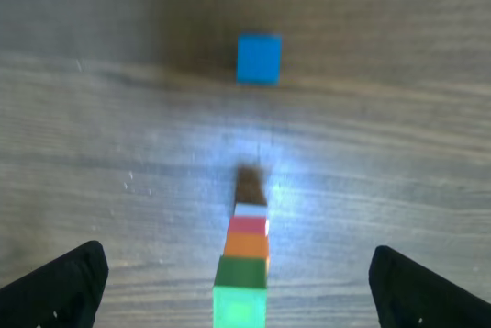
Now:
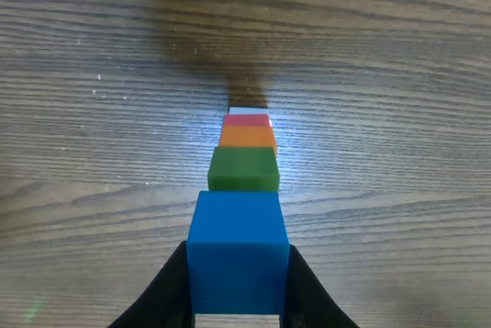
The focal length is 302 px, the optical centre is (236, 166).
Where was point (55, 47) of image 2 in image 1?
[100, 151]
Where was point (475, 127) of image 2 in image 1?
[446, 230]
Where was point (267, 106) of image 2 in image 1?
[267, 204]
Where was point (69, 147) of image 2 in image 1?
[99, 227]
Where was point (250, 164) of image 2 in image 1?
[246, 276]
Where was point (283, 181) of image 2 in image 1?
[279, 267]
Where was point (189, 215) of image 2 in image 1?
[195, 291]
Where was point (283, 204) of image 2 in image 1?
[279, 287]
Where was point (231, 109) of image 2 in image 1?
[237, 207]
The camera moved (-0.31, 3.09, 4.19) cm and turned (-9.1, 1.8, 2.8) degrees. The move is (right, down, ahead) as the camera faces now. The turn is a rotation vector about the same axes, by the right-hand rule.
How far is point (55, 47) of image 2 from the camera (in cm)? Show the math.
In image 1: (100, 151)
Lens distortion: small
Corrected for the turn = (100, 151) rotated by (9.1, -1.8, -2.8) degrees = (84, 109)
Disparity in y = 109 - 47 = 62 px
Pixels from centre = 109 - 166 = -57 px
Depth = (focal length · move down - pixels from centre · move ahead) / disparity = (302 · 3.09 - (-57) · 4.19) / 62 = (933.18 - (-238.83)) / 62 = 1172.01 / 62 = 18.9 cm
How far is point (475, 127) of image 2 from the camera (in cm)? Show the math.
In image 1: (446, 230)
Lens distortion: small
Corrected for the turn = (446, 230) rotated by (9.1, -1.8, -2.8) degrees = (430, 171)
Disparity in x = 430 - 475 = -45 px
Pixels from centre = 430 - 236 = 194 px
Depth = (focal length · move right - pixels from centre · move ahead) / disparity = (302 · (-0.31) - 194 · 4.19) / (-45) = (-93.62 - 812.86) / (-45) = -906.48 / (-45) = 20.1 cm
